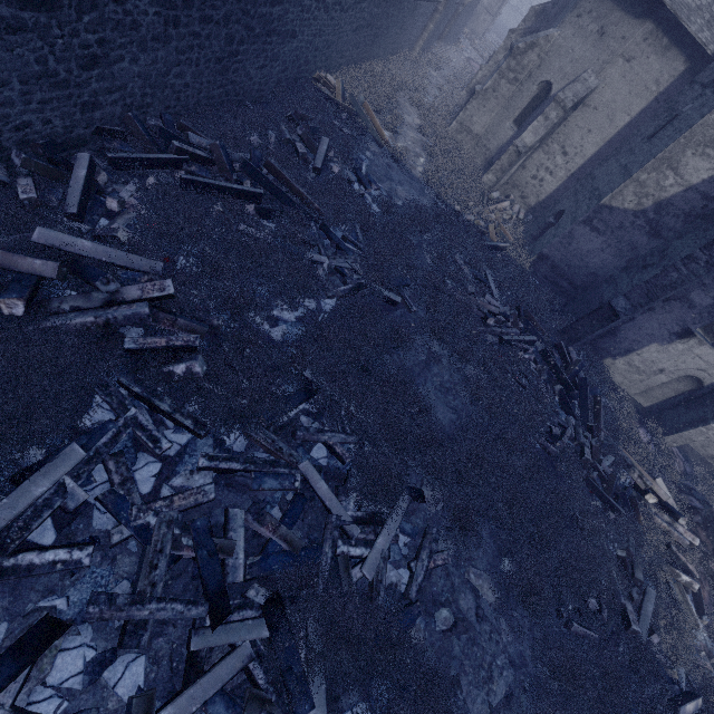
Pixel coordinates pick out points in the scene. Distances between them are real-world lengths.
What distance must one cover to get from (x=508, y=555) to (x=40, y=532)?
23.0 feet

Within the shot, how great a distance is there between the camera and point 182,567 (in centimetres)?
415

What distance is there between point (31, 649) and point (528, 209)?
19384 millimetres

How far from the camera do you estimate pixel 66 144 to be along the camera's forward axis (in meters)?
5.74

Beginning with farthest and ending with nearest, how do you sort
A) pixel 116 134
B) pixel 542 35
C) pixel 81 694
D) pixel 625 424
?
1. pixel 542 35
2. pixel 625 424
3. pixel 116 134
4. pixel 81 694

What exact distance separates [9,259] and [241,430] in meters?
3.51

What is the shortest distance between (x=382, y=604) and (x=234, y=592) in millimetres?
1900

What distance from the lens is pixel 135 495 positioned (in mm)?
4137

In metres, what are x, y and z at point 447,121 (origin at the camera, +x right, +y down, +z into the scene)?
(4.52, -11.72, 17.73)

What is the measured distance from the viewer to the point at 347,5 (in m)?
10.9

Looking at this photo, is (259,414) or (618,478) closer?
(259,414)

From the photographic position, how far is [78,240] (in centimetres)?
491

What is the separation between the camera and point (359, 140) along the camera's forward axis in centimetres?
1173

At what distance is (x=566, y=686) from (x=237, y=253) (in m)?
9.06

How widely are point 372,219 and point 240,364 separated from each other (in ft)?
18.7

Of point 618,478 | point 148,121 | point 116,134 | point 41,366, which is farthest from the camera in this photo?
point 618,478

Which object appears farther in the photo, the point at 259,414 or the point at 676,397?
the point at 676,397

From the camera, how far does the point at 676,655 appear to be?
7.25 m

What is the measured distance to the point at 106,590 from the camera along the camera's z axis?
3.71 metres

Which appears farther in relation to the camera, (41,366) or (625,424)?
(625,424)

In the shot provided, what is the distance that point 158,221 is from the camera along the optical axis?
6.24 metres

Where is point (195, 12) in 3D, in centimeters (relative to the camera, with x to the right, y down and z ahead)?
(-284, -606, 628)

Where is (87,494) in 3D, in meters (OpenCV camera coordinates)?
(-2.96, 1.51, 3.92)
